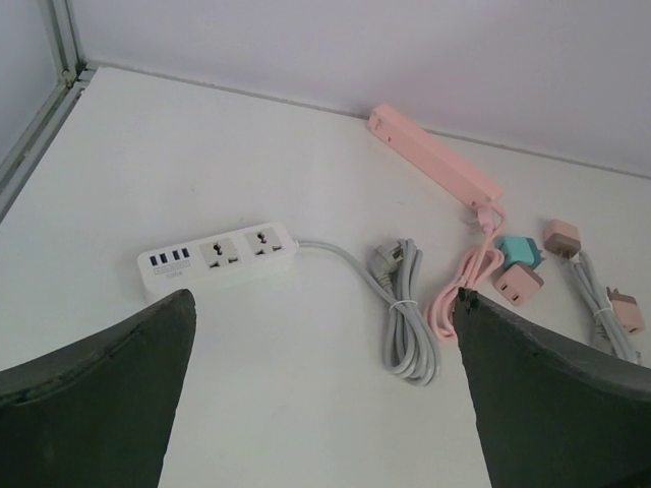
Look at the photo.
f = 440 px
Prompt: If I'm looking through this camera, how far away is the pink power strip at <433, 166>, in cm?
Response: about 63.5 centimeters

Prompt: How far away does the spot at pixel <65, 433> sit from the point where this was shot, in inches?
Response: about 3.0 inches

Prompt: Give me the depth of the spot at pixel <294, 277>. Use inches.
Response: about 19.2 inches

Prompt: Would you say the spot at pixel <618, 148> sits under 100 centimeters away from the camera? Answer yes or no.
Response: yes

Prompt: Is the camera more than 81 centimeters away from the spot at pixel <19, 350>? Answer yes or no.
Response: no

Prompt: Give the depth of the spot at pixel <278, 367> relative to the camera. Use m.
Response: about 0.419 meters

